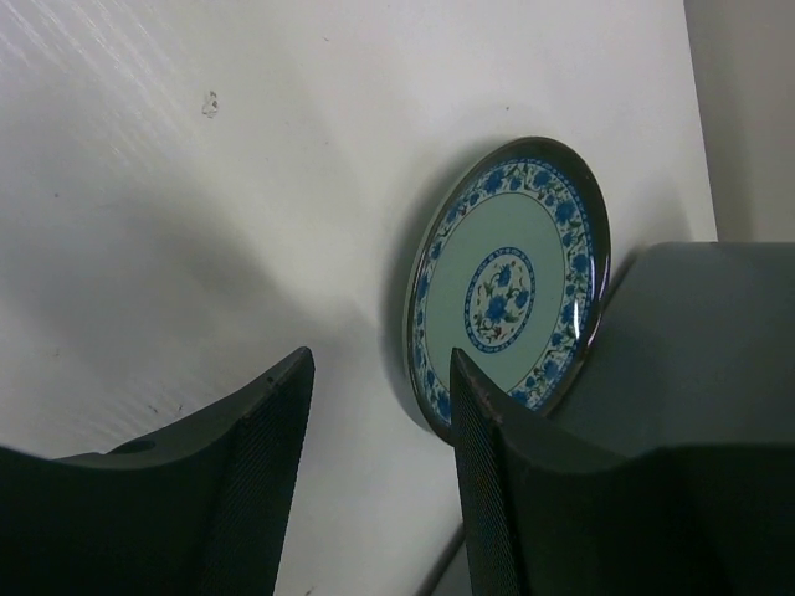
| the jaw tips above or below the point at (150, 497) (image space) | above |
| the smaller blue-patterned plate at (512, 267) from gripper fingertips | 11.8 cm |
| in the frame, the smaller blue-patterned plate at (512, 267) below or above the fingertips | above |
